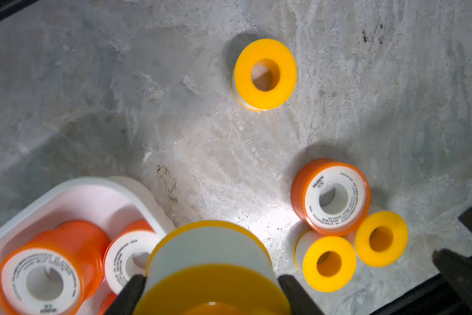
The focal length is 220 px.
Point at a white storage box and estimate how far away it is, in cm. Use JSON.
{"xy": [113, 201], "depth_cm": 22.6}
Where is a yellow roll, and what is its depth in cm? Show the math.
Position in the image: (267, 55)
Edge pixels: (235, 65), (294, 85)
Size in the image = √((294 − 235)² + (85 − 65)²) = 62 px
Real size ≈ 5.8 cm
Depth = focal length × real size ÷ size in the image = 220 × 5.8 ÷ 62 = 20.6 cm
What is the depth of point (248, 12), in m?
0.22
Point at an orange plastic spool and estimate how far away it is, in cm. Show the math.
Position in the image: (50, 274)
Edge pixels: (26, 243), (84, 301)
Size in the image = √((84 − 26)² + (301 − 243)²) = 82 px
Real size ≈ 6.4 cm
Depth = focal length × real size ÷ size in the image = 220 × 6.4 ÷ 82 = 17.2 cm
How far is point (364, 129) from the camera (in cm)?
23.2
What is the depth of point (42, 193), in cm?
22.8
